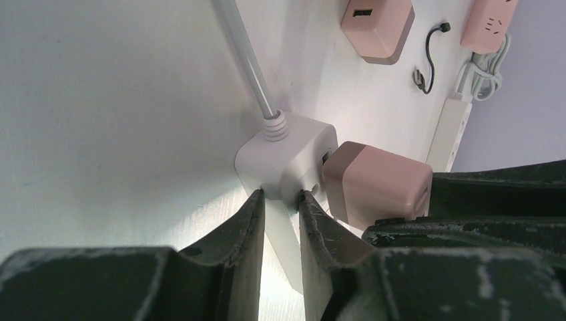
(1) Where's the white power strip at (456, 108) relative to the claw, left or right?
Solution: Right
